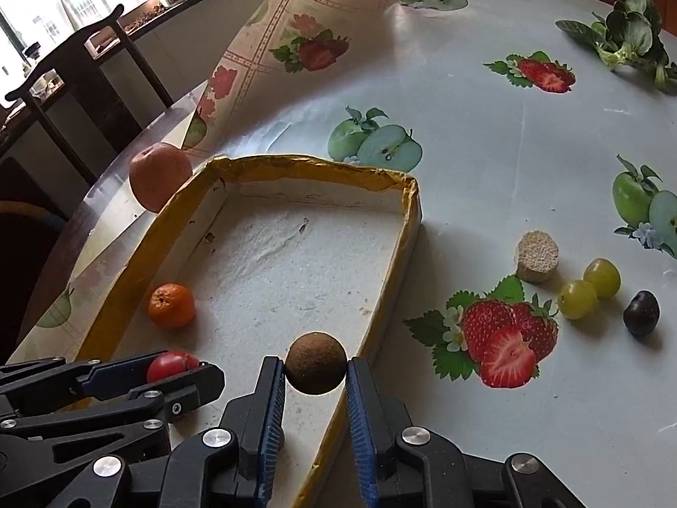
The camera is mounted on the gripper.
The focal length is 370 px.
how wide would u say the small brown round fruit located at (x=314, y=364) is 0.021 metres
